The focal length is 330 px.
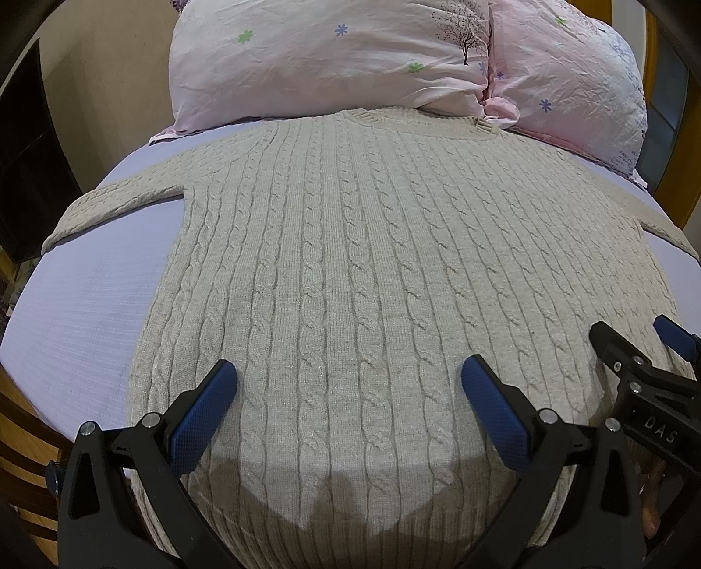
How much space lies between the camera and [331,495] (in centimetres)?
8.4

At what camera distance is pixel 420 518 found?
0.259ft

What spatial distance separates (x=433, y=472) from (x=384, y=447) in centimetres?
2.0

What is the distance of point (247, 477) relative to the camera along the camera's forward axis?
8.7 cm

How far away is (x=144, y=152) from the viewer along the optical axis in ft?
1.191

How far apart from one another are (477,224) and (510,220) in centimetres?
2.9

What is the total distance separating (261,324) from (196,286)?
5.2cm

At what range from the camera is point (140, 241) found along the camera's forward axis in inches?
7.95

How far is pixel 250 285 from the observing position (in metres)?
0.155

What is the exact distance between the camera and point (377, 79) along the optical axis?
32.5 centimetres

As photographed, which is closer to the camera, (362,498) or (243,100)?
(362,498)

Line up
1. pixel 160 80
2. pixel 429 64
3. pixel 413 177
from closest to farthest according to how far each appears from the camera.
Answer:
pixel 413 177 → pixel 429 64 → pixel 160 80

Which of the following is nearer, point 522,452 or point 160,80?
point 522,452

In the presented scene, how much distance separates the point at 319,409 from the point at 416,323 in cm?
5.5

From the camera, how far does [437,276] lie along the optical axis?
0.467ft

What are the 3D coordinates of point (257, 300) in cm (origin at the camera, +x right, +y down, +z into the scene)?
(-5.0, 0.2, 14.8)

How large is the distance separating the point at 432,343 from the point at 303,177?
0.179 metres

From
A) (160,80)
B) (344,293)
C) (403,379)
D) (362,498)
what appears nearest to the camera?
(362,498)

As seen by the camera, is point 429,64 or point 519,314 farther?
point 429,64

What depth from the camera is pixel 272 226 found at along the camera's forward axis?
188 millimetres

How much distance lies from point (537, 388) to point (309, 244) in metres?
0.145

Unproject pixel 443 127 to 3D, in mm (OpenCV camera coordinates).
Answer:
(117, -222, 331)

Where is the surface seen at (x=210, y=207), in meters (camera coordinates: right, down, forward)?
(-0.114, -0.070, 0.207)
